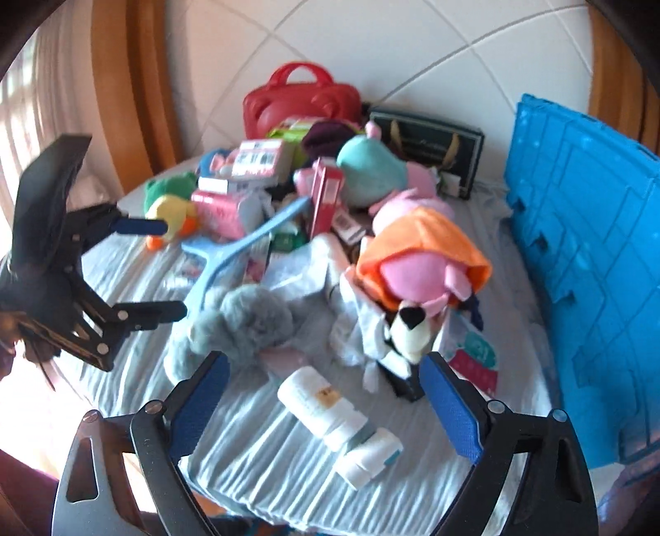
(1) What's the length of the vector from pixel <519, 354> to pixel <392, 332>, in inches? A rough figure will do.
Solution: About 8 in.
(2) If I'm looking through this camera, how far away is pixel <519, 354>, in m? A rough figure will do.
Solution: 0.25 m from the camera.
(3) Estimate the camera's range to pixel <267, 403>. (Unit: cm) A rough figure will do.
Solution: I'd estimate 23 cm.
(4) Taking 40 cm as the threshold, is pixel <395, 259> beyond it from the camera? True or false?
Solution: False.
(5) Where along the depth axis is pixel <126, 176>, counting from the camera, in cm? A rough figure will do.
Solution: The depth is 86 cm.
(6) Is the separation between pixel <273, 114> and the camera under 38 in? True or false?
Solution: True.
